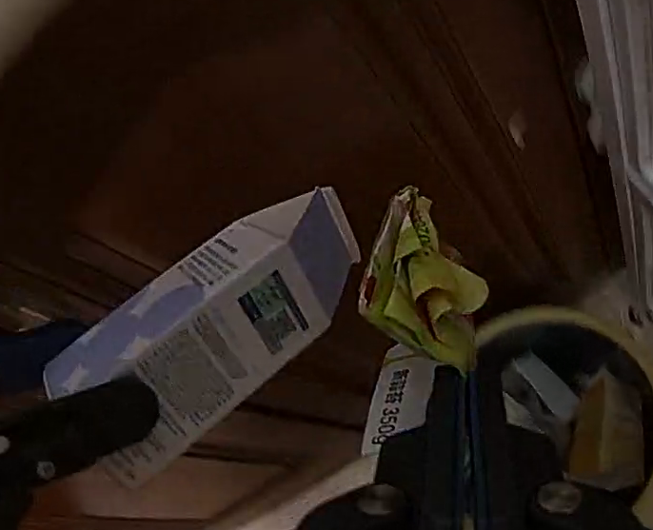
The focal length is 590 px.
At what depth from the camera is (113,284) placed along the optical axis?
0.33 m

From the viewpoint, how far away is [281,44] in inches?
10.03

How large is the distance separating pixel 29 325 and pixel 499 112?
32.3 cm

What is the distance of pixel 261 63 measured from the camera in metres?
0.26

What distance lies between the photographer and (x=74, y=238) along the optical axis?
291 mm

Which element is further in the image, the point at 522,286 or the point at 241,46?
the point at 522,286

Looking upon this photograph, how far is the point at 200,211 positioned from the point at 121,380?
0.564 ft

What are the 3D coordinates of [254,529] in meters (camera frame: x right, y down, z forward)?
(-0.131, 0.416, 0.862)

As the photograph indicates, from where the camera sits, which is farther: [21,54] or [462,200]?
[462,200]

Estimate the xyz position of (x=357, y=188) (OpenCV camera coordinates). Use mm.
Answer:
(19, -48, 365)

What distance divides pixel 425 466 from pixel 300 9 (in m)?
0.21

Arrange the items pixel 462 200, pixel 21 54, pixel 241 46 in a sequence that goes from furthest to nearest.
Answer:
pixel 462 200, pixel 241 46, pixel 21 54

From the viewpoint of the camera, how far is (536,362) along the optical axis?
59.4 centimetres

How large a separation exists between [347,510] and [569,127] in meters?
0.39

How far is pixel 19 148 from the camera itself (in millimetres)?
231

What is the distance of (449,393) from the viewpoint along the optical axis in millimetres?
113

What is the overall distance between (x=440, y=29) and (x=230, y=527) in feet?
2.61

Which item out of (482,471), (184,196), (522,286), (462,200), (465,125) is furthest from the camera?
(522,286)

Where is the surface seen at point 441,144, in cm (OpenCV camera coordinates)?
(7.2, -7.7, 36.1)

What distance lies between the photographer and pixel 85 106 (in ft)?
0.77

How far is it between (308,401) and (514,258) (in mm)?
250

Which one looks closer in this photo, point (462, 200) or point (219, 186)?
point (219, 186)

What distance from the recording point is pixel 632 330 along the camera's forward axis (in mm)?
691
